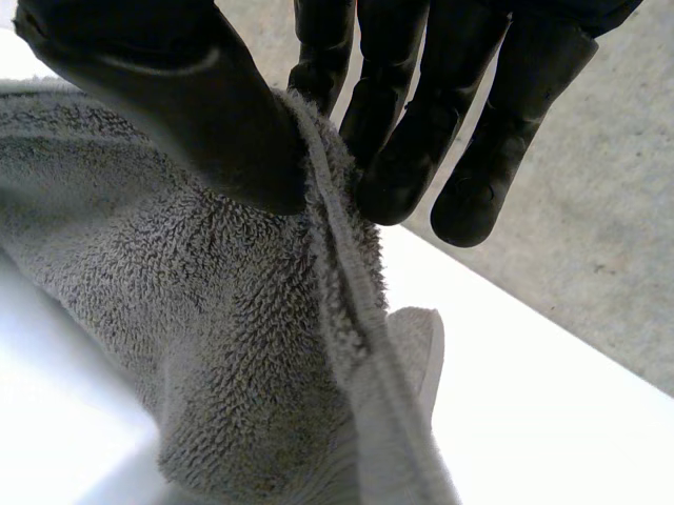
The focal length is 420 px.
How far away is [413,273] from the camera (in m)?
0.581

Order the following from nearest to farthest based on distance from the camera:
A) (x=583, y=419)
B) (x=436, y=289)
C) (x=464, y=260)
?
(x=583, y=419) → (x=436, y=289) → (x=464, y=260)

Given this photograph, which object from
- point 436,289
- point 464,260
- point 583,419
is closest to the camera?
point 583,419

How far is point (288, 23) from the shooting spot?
0.731 m

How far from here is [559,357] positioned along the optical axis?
1.801 ft

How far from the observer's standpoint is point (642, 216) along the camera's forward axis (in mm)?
568

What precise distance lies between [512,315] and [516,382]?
0.536 feet

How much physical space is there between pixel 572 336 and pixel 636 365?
0.097 meters

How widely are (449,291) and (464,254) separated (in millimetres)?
128

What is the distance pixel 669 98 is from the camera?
20.86 inches

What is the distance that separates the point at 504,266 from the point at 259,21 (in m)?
0.610

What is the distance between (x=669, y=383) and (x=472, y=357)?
363 millimetres

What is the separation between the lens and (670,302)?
575 mm

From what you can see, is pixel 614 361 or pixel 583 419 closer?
pixel 583 419

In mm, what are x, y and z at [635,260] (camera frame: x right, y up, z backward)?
(428, -16, -582)

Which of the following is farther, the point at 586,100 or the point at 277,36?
the point at 277,36

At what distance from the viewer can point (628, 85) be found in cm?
54.5

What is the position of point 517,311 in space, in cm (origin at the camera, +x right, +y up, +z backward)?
(27.5, -9.4, -61.6)

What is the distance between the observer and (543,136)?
599 mm

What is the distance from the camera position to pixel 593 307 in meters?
0.618

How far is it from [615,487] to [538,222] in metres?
0.363

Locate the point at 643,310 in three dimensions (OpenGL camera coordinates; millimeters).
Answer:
(446, -89, -590)
